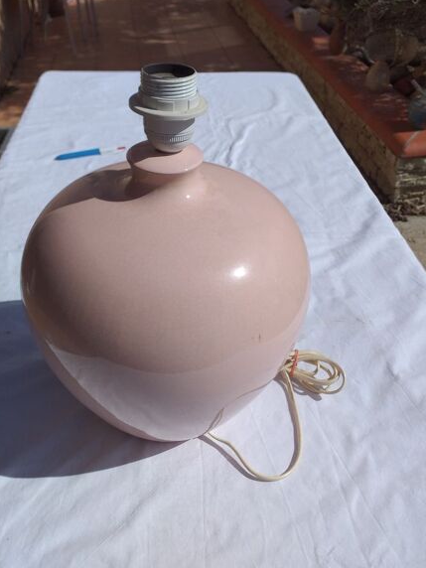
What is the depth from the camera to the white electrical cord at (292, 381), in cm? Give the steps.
Edge pixels: (237, 464), (341, 367)
True size across the view ≈ 14.8 cm
Size in pixels = √((341 - 237)² + (464 - 367)²) = 142 px
Focal length ≈ 480 px
Depth = focal length · true size / size in pixels = 480 · 14.8 / 142 = 50.0 cm
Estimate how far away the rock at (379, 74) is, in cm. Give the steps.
Edge pixels: (378, 60), (378, 92)
True size across the view ≈ 17.0 cm
Size in pixels = 92 - 60 = 32 px
Depth = focal length · true size / size in pixels = 480 · 17.0 / 32 = 255.0 cm
